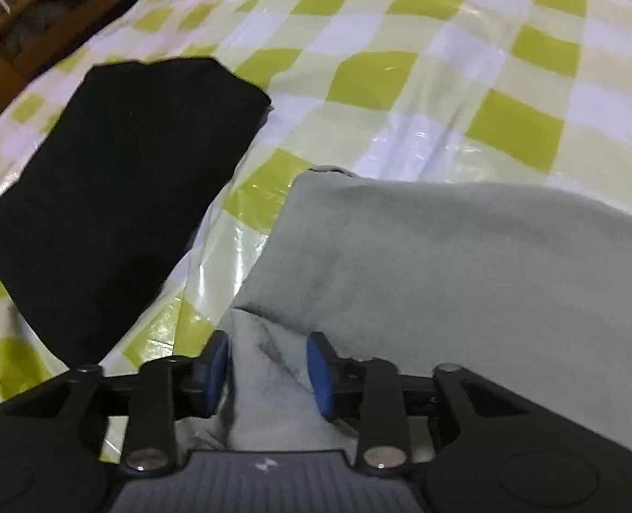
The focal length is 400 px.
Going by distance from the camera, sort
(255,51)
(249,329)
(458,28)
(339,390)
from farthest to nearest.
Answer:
(255,51)
(458,28)
(249,329)
(339,390)

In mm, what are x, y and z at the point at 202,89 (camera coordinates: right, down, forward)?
(-83, -127, 277)

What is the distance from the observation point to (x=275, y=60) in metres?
0.320

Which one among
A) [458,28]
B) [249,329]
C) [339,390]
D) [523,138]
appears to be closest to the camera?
[339,390]

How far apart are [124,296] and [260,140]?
0.461ft

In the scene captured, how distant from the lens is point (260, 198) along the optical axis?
0.802ft

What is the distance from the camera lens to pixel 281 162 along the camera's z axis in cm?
25.5

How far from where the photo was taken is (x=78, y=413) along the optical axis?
62mm

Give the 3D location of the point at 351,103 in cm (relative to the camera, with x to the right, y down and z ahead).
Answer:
(2.6, -10.4, 26.1)

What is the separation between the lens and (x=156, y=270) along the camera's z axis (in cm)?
23.8

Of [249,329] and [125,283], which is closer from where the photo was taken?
[249,329]

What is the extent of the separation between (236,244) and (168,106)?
0.129 meters

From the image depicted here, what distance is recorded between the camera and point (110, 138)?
0.905 feet

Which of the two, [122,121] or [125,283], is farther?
[122,121]

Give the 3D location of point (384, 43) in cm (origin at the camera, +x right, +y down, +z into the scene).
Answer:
(5.7, -16.3, 27.8)

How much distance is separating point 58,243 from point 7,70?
96.0cm

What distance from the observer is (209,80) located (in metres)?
0.280

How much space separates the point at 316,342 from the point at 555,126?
0.210 meters

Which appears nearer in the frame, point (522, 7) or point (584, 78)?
point (584, 78)

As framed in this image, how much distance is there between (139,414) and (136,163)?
0.234 meters

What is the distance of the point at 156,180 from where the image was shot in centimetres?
25.1

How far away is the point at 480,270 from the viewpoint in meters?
0.136

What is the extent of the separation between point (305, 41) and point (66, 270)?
0.888 ft
